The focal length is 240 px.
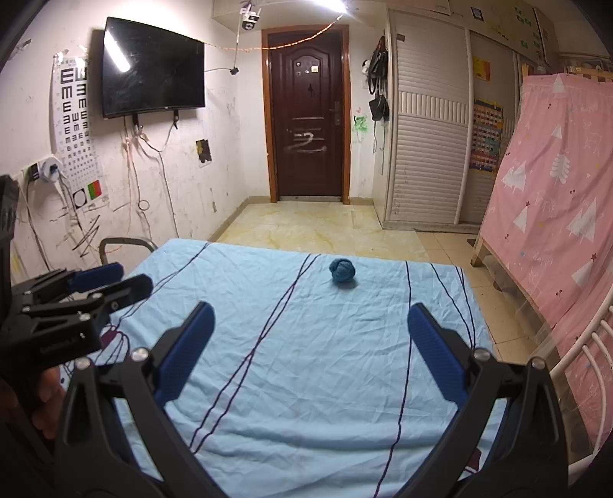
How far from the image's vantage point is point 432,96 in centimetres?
143.7

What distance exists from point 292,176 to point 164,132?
160.5cm

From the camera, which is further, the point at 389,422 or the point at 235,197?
the point at 235,197

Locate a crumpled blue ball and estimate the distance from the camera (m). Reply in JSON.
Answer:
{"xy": [342, 271], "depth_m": 0.325}

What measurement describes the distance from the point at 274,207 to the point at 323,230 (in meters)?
0.76

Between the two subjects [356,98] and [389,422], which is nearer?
[389,422]

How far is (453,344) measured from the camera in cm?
7.1

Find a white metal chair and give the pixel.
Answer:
(579,343)

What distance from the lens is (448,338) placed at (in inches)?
2.95

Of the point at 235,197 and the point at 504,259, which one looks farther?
the point at 235,197

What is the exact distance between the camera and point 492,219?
4.143ft

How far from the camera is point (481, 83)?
51.11 inches

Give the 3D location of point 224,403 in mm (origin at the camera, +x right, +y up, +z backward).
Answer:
(-82, -153, -174)

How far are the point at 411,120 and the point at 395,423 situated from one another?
76.64 inches

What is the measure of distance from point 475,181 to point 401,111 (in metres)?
0.97

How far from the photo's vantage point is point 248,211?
2.48 m

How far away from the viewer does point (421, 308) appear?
0.330ft

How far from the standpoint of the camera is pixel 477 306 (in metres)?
0.27

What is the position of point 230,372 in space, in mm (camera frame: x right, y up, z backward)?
(-83, -136, -207)

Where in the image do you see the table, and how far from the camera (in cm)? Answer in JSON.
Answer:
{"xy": [290, 383], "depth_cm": 20.1}
